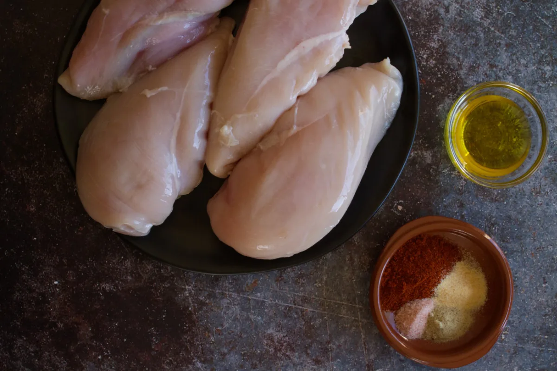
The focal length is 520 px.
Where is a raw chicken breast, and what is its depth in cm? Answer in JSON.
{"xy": [151, 140], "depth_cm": 31.4}
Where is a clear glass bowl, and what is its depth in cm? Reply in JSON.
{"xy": [533, 122], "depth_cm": 36.1}
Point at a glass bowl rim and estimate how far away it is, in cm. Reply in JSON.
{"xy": [488, 180], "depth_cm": 36.2}
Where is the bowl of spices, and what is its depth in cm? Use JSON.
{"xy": [442, 292], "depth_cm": 36.6}
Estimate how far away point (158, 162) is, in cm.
31.7
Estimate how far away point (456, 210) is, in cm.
38.1
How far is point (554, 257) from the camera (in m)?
0.385
